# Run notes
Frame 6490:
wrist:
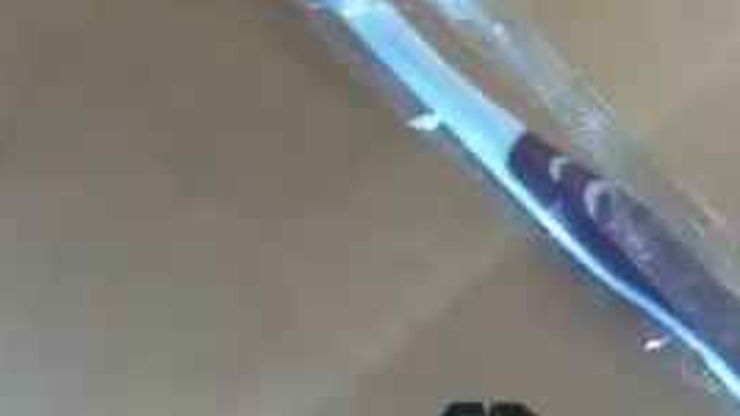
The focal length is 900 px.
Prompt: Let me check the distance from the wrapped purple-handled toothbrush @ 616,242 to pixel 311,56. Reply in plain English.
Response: Approximately 4.8 cm.

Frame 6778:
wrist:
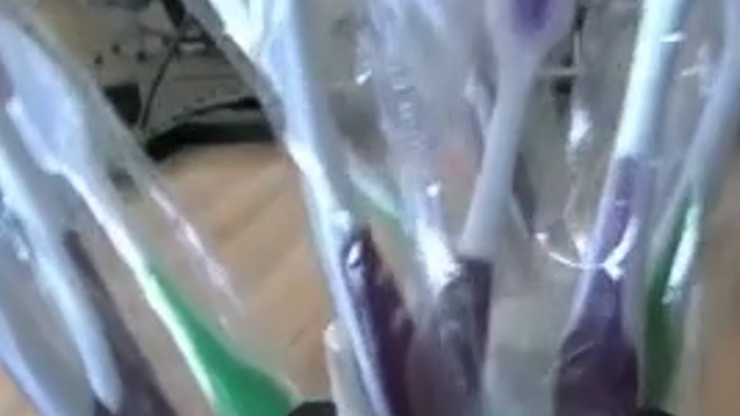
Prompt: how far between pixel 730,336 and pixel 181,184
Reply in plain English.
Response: They're about 40.0 cm apart.

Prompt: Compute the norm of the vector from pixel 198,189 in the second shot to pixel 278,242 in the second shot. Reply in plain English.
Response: Approximately 13.1 cm.

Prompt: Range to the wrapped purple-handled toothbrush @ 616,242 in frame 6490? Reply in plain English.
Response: The camera is 12.0 cm from the wrapped purple-handled toothbrush @ 616,242 in frame 6490.

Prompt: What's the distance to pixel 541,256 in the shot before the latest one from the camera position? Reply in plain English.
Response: I'd say 12.2 cm.

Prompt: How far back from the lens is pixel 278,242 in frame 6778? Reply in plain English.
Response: It's roughly 49.4 cm from the lens.

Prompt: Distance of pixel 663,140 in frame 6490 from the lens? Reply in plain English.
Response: Pixel 663,140 in frame 6490 sits about 12.0 cm away.

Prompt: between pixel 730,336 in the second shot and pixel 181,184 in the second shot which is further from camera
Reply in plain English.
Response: Pixel 181,184 in the second shot, it's more distant.

